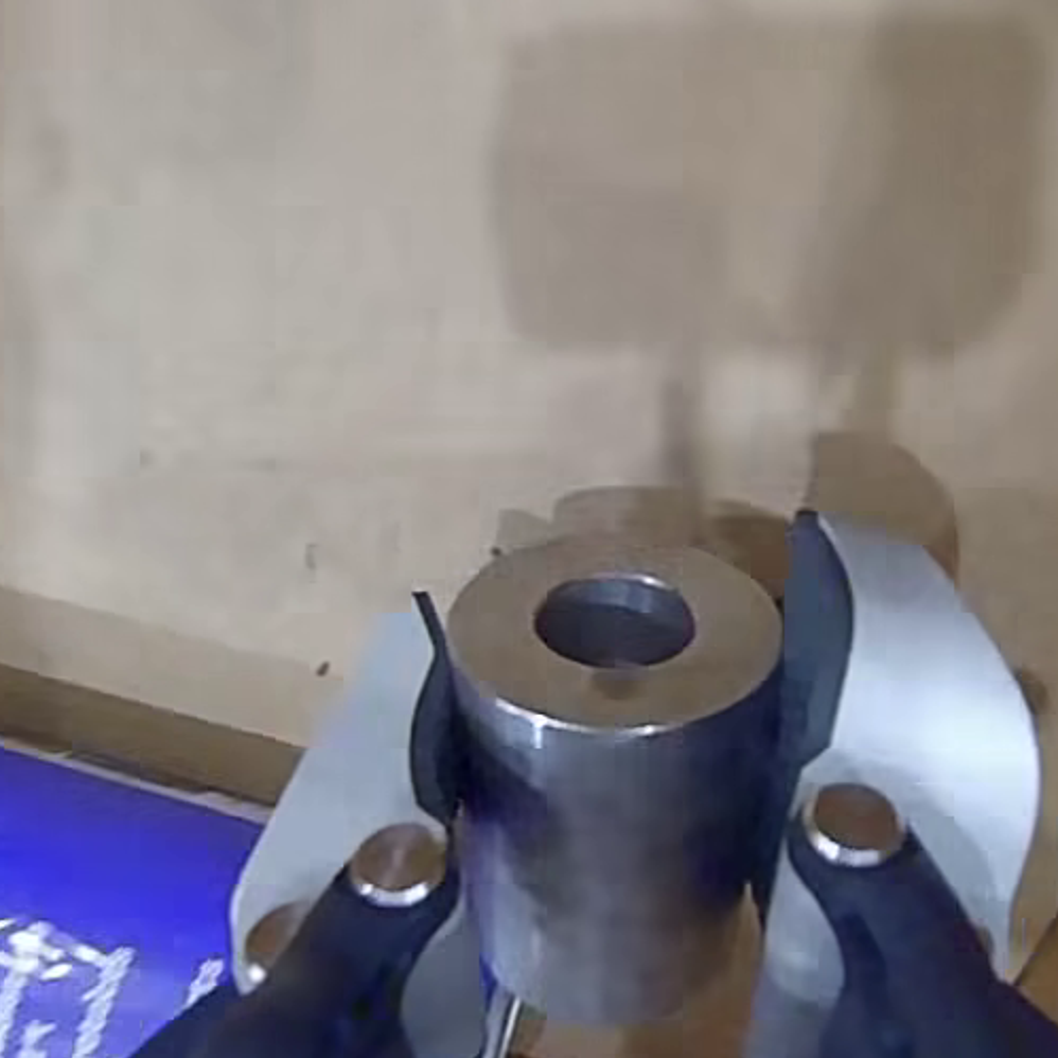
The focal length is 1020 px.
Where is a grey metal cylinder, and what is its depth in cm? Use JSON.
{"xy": [592, 774], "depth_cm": 10.3}
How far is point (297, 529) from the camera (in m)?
0.166
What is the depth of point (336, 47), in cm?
13.2
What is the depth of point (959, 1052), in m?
0.072
